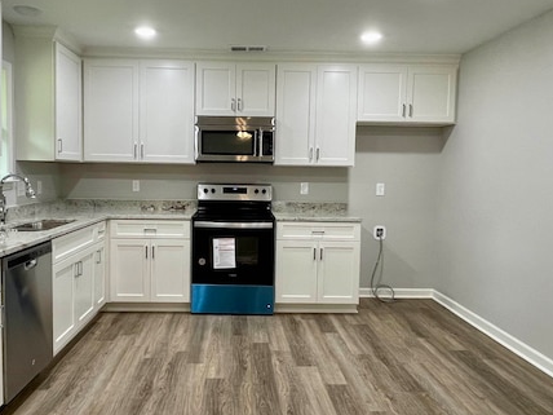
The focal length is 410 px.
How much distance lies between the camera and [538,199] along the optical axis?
2935mm

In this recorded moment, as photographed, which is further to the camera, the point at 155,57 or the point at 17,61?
the point at 155,57

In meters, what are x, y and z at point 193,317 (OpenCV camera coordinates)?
(-0.76, 0.99, 3.63)

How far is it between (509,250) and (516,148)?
77cm

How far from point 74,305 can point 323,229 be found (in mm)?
2159

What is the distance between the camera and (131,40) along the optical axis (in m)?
3.45

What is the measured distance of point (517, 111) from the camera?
316 centimetres

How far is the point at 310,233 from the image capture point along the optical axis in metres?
3.75

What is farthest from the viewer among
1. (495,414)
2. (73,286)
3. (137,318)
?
(137,318)

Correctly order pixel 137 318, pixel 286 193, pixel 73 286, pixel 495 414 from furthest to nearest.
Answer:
1. pixel 286 193
2. pixel 137 318
3. pixel 73 286
4. pixel 495 414

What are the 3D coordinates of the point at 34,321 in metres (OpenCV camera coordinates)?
(-1.39, 0.65, 2.24)

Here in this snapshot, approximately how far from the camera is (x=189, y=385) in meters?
2.46

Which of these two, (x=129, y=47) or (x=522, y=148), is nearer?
(x=522, y=148)

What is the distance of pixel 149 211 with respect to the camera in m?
4.04

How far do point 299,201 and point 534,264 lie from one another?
207 cm

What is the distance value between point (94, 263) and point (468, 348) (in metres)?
3.00

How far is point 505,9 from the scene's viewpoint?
2.81 metres

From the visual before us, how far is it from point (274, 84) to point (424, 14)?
4.73 ft

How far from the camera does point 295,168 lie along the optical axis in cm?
418

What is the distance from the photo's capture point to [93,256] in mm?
3230

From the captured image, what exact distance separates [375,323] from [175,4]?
9.84ft

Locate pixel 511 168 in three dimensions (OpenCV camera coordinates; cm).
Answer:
(178, -30, 321)
